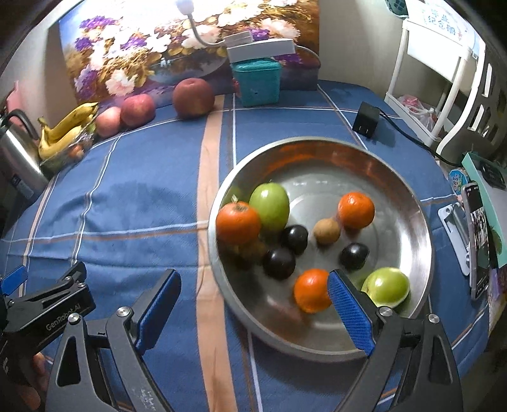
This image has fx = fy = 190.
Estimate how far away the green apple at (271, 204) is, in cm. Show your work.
Real span ≈ 4.6 cm
Endpoints: (260, 185), (284, 227)
Span in the image = √((284 − 260)² + (227 − 185)²) = 48 px
Distance = focal length × real span ÷ span in the image = 190 × 4.6 ÷ 48 = 18.2 cm
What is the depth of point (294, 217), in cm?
20.3
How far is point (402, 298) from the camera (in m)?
0.12
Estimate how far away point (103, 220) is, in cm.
21.1
